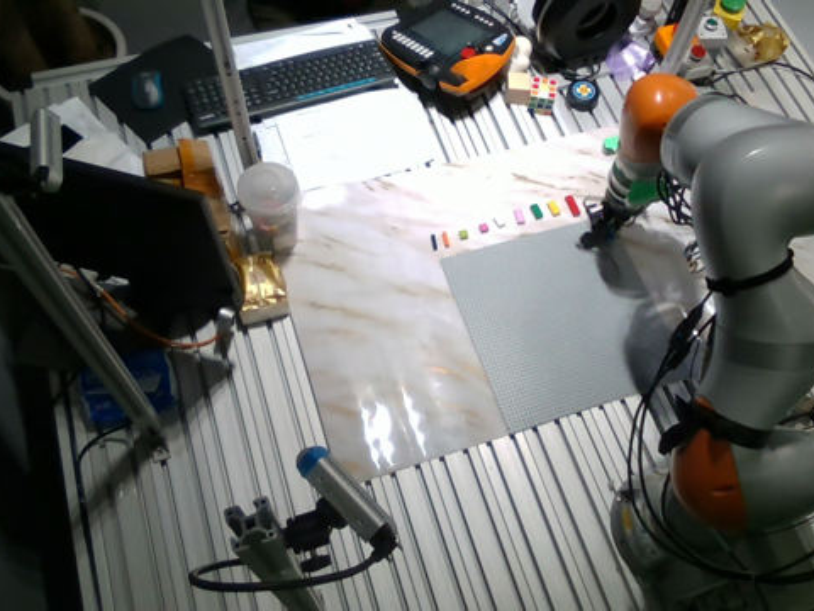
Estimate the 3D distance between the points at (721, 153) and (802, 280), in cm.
17.8
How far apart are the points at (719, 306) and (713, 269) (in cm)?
5.6
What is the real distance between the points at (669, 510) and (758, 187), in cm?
43.6
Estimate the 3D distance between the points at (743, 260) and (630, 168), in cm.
49.2
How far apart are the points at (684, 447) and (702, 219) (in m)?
0.294
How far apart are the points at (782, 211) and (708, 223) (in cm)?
8.1
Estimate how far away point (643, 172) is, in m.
1.330
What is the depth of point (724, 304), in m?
0.946
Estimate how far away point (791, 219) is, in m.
0.867
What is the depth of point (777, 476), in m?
0.956
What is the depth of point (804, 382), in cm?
93.3
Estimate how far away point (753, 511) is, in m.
0.957
